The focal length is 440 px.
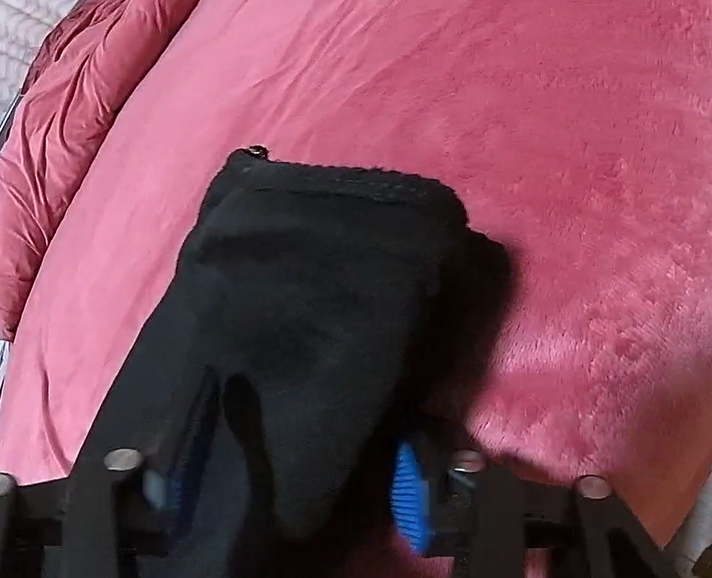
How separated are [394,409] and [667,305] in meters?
0.074

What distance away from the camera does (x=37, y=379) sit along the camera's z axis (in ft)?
1.636

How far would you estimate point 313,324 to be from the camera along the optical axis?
0.114 m

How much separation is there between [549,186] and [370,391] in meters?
0.082

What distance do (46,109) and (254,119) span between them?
1.261 metres

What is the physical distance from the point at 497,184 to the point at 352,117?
0.096 m

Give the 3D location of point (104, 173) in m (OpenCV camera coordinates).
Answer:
(-0.477, -0.219, 0.714)

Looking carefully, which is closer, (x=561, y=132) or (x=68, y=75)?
(x=561, y=132)

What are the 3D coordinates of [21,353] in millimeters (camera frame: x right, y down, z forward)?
(-726, 159, 751)

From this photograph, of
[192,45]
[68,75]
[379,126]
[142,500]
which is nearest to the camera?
[142,500]

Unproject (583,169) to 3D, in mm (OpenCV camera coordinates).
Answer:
(71, -35, 118)

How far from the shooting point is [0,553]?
4.2cm

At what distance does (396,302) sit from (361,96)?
14.1 cm

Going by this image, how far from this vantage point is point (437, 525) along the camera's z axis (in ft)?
0.226

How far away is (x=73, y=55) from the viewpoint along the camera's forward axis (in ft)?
3.865

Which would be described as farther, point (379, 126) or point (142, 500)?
point (379, 126)

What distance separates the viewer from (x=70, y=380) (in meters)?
0.347

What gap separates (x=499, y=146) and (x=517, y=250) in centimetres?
4.1

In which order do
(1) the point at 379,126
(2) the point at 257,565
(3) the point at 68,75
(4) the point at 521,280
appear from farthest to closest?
(3) the point at 68,75 > (1) the point at 379,126 > (4) the point at 521,280 > (2) the point at 257,565

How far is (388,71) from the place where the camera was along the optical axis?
0.651 ft

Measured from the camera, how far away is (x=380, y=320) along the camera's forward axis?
0.106 m

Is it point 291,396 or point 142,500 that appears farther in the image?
point 291,396

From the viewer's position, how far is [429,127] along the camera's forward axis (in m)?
0.167
